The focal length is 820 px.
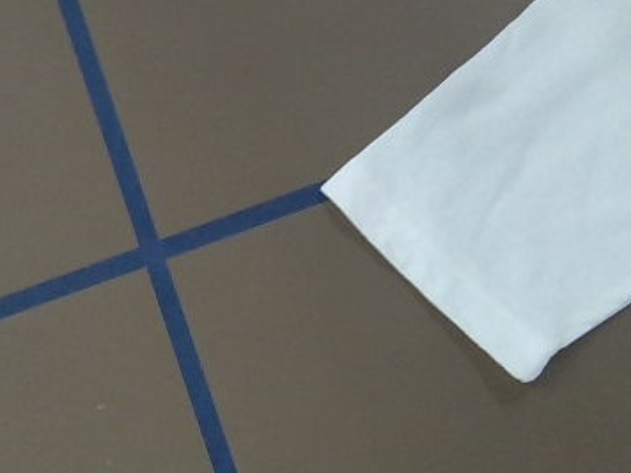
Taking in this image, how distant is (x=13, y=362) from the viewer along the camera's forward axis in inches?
14.72

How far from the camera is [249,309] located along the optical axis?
0.382 metres

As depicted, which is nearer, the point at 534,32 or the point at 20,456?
the point at 20,456

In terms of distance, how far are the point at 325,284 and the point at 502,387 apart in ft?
0.306

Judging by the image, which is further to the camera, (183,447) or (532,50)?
(532,50)

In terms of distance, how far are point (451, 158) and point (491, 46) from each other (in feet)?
0.191

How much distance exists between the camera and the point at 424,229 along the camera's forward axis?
1.280 ft

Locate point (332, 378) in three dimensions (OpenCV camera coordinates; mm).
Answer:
(8, 65, 377)

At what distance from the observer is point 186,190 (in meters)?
0.391

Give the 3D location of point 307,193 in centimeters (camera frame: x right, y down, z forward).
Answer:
(-0.4, -2.0, 39.2)

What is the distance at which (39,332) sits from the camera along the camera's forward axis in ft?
1.236

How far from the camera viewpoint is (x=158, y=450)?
369 millimetres

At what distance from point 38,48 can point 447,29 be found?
19.8cm

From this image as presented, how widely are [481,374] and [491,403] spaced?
1.4 centimetres

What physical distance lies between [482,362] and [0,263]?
0.230 meters

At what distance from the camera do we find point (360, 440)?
37.3 cm

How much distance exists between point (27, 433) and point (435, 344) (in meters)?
0.193

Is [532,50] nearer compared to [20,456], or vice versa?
[20,456]

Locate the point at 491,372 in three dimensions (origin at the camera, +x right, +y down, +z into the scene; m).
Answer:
(0.080, 0.063, 0.380)

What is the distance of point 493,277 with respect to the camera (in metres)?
0.387

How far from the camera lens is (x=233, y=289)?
383 mm
